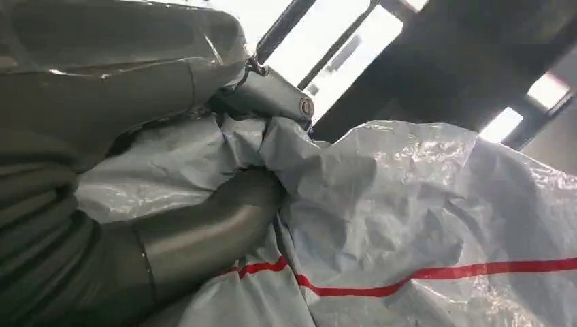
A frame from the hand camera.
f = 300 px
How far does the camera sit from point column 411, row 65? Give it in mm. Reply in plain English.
The camera is separated from point column 411, row 65 by 355 millimeters.
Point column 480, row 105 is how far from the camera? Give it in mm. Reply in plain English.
The camera depth at point column 480, row 105 is 336 millimeters.
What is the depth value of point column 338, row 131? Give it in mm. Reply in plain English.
In this image, the depth of point column 338, row 131 is roughly 378 millimeters.
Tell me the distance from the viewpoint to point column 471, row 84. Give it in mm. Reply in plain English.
The camera is separated from point column 471, row 84 by 338 millimeters.
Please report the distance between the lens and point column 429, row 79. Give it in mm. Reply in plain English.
In this image, the depth of point column 429, row 79 is roughly 350 millimeters.
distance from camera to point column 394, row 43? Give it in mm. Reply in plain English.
The distance between the lens and point column 394, row 43 is 360 millimeters.
